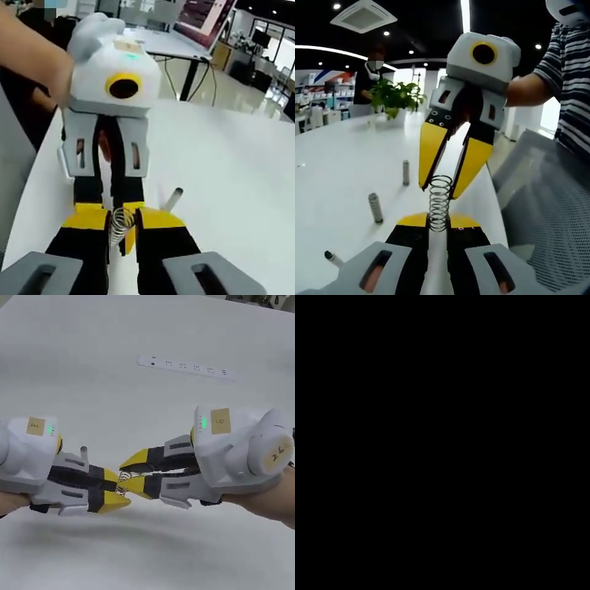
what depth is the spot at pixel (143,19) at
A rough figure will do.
4.1 metres.

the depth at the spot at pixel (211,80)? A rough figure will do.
3.6 metres or so.

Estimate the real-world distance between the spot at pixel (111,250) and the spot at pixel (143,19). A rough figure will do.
It's about 5.1 metres.

